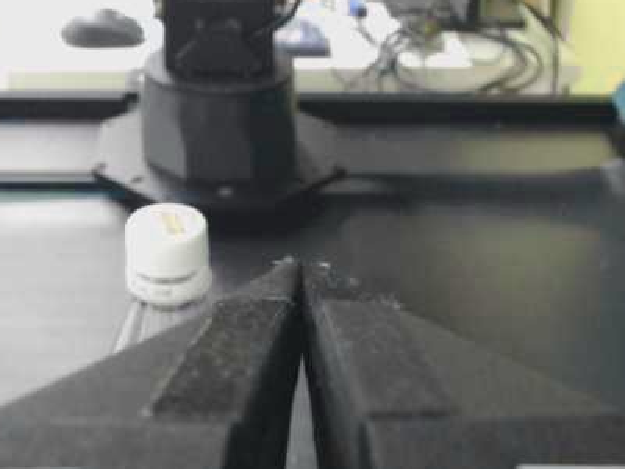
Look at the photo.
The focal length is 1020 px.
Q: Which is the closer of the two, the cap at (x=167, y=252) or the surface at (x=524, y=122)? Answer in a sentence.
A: In the depth comparison of the cap at (x=167, y=252) and the surface at (x=524, y=122), the closer one is the cap at (x=167, y=252).
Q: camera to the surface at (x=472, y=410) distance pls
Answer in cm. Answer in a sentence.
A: The camera is separated from the surface at (x=472, y=410) by 9 cm.
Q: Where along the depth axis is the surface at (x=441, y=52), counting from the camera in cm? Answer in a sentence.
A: The surface at (x=441, y=52) lies at roughly 131 cm from the camera.
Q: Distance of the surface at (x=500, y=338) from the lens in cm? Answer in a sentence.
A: The surface at (x=500, y=338) lies at roughly 68 cm from the camera.
